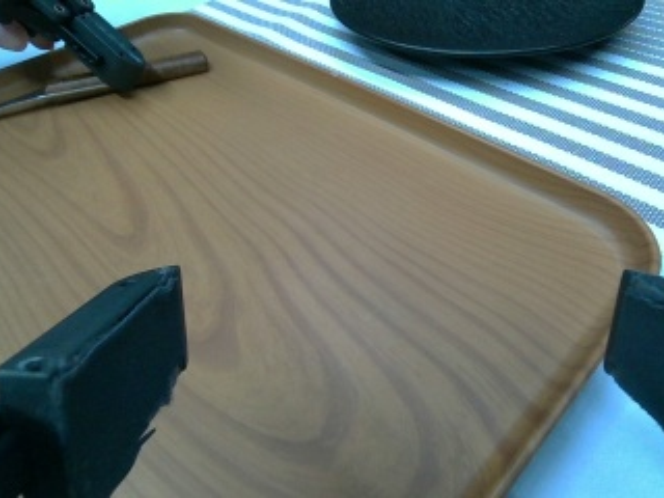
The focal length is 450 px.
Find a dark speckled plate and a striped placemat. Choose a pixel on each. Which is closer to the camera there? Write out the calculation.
Dark speckled plate: at (453, 28), depth ≈ 30.3 cm
Striped placemat: at (652, 113), depth ≈ 23.9 cm
Comparison: 23.9 < 30.3
Answer: striped placemat
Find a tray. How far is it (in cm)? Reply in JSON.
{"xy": [401, 262], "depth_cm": 17.6}
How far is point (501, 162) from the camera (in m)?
0.204
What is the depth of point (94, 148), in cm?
24.6
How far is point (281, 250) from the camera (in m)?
0.185
